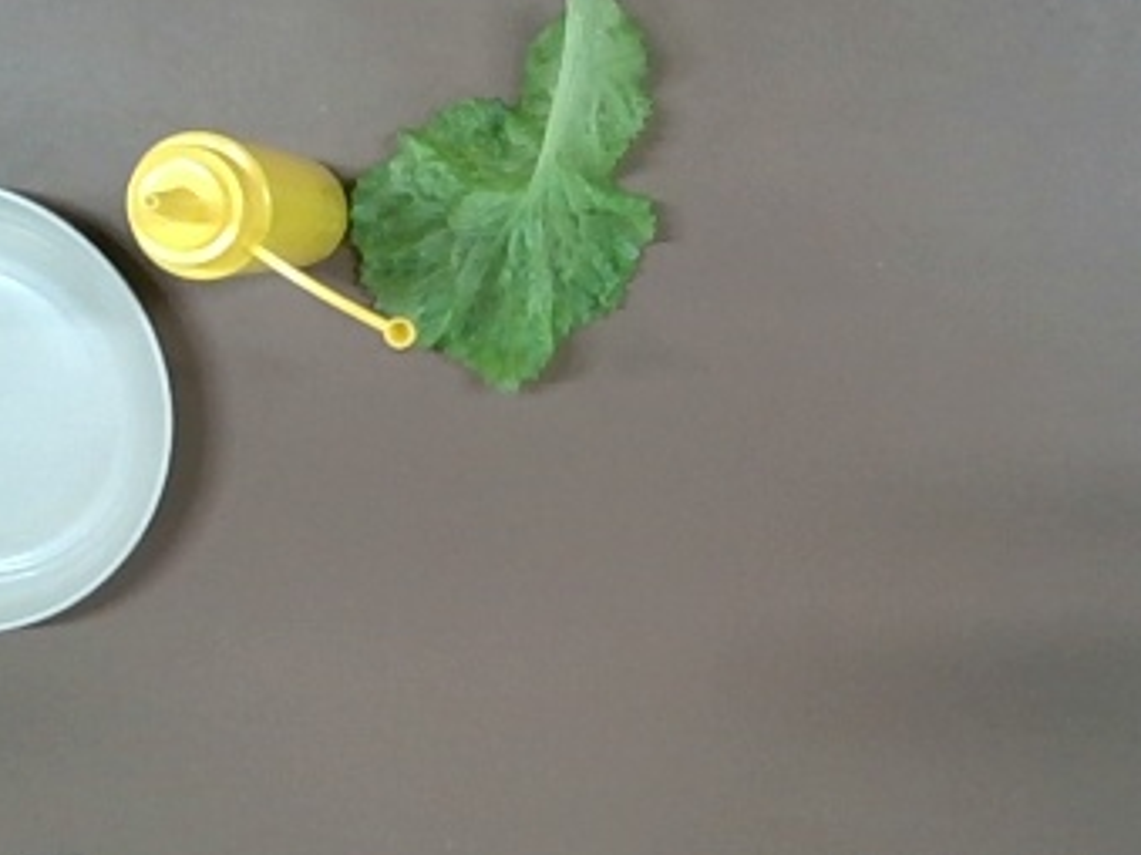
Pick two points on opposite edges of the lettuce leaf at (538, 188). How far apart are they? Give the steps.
True span ≈ 13.8 cm
Edge pixels: (410, 317), (644, 84)
Span in the image = √((644 - 410)² + (317 - 84)²) = 330 px
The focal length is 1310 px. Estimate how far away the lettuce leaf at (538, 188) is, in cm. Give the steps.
Distance = focal length · true span / span in the image = 1310 · 13.8 / 330 = 54.8 cm
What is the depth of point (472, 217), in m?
0.540
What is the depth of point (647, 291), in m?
0.564
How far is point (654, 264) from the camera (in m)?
0.562
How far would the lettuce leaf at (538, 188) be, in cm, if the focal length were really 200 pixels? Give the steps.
Distance = focal length · true span / span in the image = 200 · 13.8 / 330 = 8.4 cm
